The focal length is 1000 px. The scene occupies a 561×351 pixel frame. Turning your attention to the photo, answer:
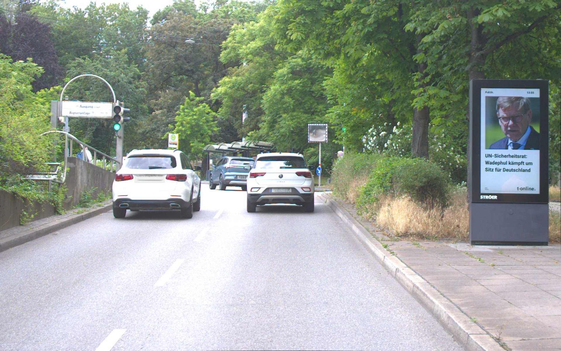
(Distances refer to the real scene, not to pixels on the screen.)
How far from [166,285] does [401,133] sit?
66.8 feet

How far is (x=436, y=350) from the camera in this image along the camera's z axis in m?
8.10

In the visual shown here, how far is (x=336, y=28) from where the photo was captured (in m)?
27.1

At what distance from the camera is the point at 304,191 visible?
25.1 m

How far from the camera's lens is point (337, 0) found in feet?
76.4

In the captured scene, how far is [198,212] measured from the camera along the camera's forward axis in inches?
911

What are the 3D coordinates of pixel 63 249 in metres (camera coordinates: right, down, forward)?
(-3.52, 1.26, 16.43)

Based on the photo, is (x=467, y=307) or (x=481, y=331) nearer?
(x=481, y=331)

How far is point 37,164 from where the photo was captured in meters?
22.3

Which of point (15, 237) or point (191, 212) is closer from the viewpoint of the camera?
point (15, 237)

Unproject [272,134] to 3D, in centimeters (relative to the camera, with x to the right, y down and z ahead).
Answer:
(-38, -232, 6179)

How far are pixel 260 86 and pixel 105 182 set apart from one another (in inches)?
1319

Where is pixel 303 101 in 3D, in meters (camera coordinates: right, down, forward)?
(1.34, -3.84, 54.65)

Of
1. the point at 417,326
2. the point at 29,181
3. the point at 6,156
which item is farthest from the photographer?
the point at 29,181

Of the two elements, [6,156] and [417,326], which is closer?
[417,326]

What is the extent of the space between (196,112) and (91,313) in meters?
68.6

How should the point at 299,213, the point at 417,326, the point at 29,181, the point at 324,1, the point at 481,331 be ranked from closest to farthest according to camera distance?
the point at 481,331, the point at 417,326, the point at 29,181, the point at 324,1, the point at 299,213

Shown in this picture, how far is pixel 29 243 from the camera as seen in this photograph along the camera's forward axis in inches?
660

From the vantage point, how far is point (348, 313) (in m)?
10.1

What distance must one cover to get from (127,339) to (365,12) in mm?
15238

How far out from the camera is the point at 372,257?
1555 cm

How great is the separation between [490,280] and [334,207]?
17.6m

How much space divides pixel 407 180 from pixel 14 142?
7.45 metres
